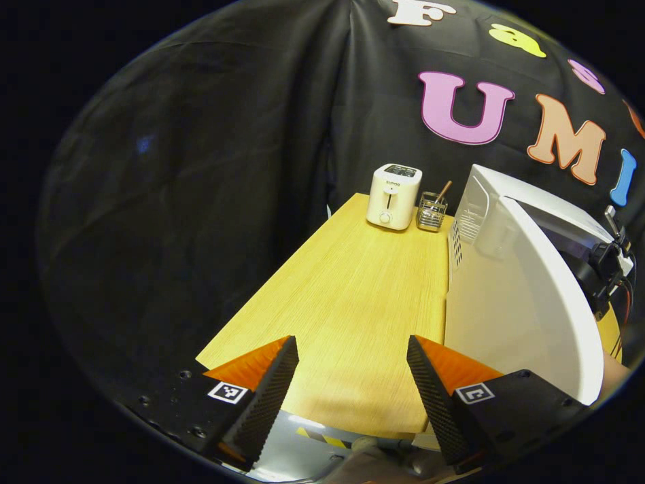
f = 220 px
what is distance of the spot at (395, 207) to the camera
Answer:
Close to 52.8 cm.
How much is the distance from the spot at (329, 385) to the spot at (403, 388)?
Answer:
My estimate is 10.4 cm.
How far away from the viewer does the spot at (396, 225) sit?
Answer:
The camera is 55.0 cm from the spot at (396, 225).
